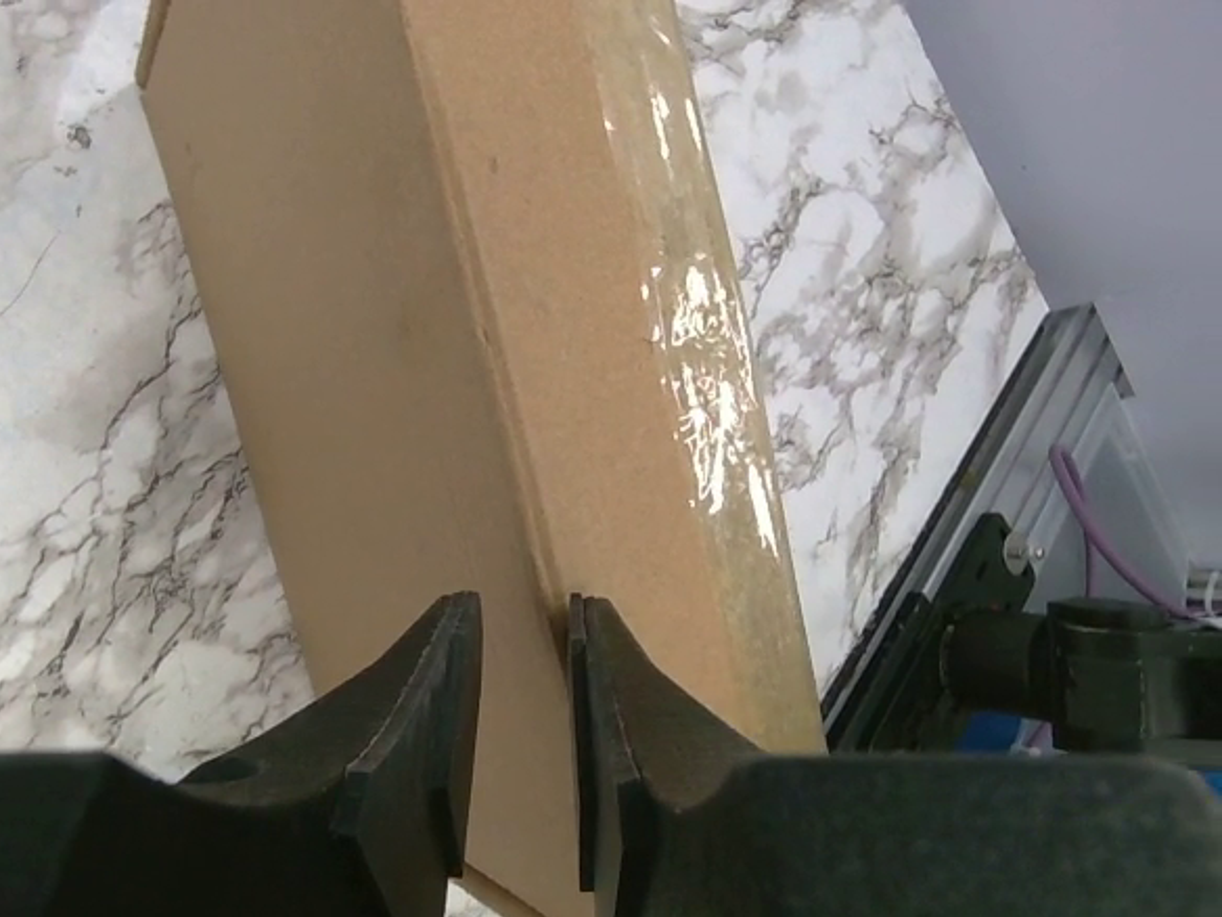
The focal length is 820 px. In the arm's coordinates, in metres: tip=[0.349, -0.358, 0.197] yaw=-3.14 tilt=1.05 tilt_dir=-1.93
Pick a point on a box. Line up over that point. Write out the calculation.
Box: pixel (448, 208)
Spot straight below the gripper: (492, 613)
Error right in the image ≈ -0.016 m
Error up in the image ≈ 0.073 m
Image right, in the arm's axes = (cos(yaw), sin(yaw)) = (cos(-3.14), sin(-3.14)) = (-1.000, -0.002)
Image up, in the arm's axes = (-sin(yaw), cos(yaw)) = (0.002, -1.000)
Move = error right · image right + error up · image up = -0.016 · (-1.000, -0.002) + 0.073 · (0.002, -1.000) = (0.016, -0.073) m
Goal = tip + move = (0.349, -0.358) + (0.016, -0.073) = (0.365, -0.431) m
Distance to move = √(0.016² + (-0.073)²) = 0.075 m
Lined up to begin with (within 0.02 m)? 0.075 ≥ 0.02, so no
